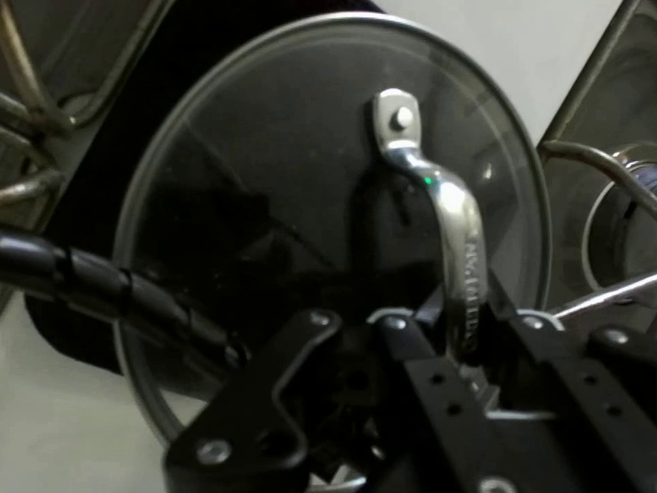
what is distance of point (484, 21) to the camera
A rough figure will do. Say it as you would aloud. Nine inches.
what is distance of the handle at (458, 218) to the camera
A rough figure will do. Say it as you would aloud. Five inches.
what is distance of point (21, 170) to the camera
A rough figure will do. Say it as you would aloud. Seven inches.
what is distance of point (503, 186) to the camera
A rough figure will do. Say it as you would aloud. Seven inches.
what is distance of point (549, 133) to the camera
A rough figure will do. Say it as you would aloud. Ten inches.
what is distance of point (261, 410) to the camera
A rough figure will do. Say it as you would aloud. Four inches.
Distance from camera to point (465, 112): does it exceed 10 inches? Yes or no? No.
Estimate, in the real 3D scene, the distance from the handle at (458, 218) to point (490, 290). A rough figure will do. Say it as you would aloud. One inch.
